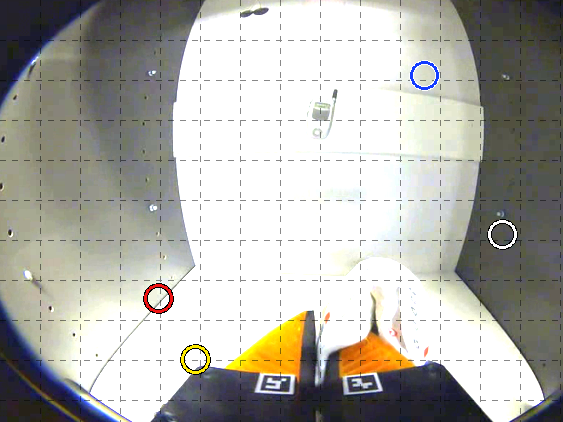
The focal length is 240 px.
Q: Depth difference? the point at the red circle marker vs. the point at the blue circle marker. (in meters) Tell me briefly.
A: Estimated 0.046 metres.
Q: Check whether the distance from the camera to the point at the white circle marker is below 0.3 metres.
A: Yes
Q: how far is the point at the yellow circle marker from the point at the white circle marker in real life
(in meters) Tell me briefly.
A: Estimated: 0.302 metres.
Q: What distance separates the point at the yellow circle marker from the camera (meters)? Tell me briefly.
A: The point at the yellow circle marker sits about 0.144 metres away.
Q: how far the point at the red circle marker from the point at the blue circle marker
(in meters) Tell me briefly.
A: I'd say 0.388 metres.
